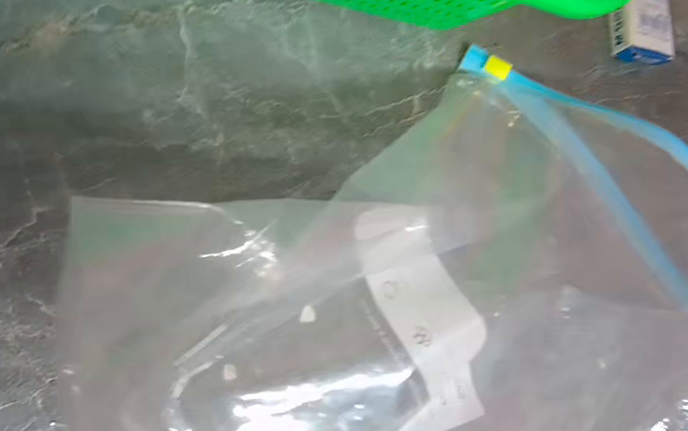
In this image, the depth of the surface at [359, 223] is roughly 12 inches.
Behind the surface at [224, 311], at a greater camera distance, sits the surface at [645, 95], by 7 inches.
Between the surface at [666, 59] and the surface at [448, 408], the nearer to the camera turns out to be the surface at [448, 408].
In terms of distance to the camera, between the surface at [329, 131] and the surface at [148, 209] the larger belongs to the surface at [329, 131].
The segment joining the surface at [359, 223] and the surface at [645, 95] has a length of 11 inches.
